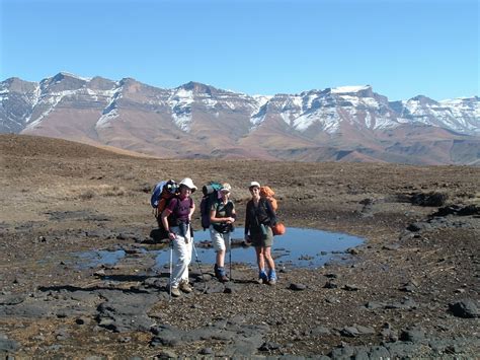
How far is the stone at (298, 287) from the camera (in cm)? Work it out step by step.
Edge pixels: (288, 287), (306, 287)
Actual size ≈ 39.2 cm
Size in the image = 306 − 288 = 18 px
Focal length ≈ 530 px
Distance from the camera = focal length × actual size / size in the image = 530 × 39.2 / 18 = 1154.2 cm
